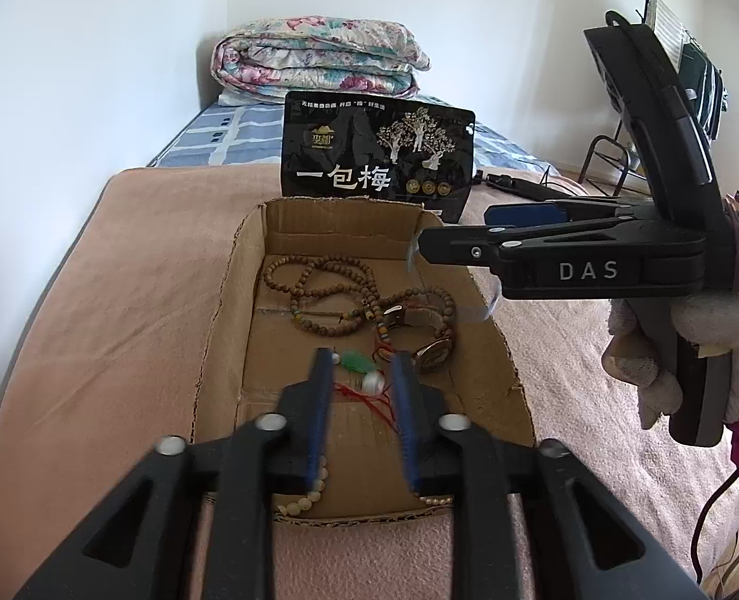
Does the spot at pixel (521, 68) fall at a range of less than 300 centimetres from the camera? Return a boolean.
true
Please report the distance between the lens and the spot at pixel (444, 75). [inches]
55.0 inches
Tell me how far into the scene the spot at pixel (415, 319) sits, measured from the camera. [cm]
27.3 centimetres
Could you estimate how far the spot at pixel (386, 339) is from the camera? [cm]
24.8 centimetres
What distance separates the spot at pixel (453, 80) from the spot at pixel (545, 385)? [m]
1.714 metres
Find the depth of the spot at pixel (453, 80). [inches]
56.0 inches
